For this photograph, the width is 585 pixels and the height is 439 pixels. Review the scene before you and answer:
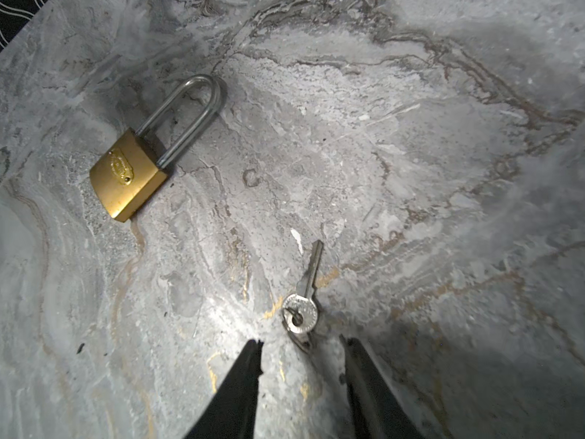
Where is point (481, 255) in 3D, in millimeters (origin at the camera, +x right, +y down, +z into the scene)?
(84, 15, 107)

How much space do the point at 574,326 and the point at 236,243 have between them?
0.509ft

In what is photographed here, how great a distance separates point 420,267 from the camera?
0.372 ft

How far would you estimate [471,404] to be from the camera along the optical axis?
0.312 ft

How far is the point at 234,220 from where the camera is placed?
0.507 feet

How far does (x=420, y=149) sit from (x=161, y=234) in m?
0.168

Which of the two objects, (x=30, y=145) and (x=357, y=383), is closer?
(x=357, y=383)

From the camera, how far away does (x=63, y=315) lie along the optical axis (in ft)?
0.590

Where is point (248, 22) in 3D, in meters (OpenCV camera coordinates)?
(-0.037, -0.154, 0.202)

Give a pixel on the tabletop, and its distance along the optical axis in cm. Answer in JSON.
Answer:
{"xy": [457, 190], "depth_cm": 11.7}

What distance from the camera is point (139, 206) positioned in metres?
0.179

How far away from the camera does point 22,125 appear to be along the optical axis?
278mm

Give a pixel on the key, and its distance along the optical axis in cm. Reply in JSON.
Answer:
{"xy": [307, 293], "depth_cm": 12.8}

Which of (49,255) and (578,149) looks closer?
(578,149)

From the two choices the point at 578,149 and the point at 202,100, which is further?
the point at 202,100

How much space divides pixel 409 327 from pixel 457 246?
42 mm

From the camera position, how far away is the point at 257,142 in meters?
0.165

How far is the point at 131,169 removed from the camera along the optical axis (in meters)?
0.175

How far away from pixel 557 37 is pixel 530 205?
0.088 m
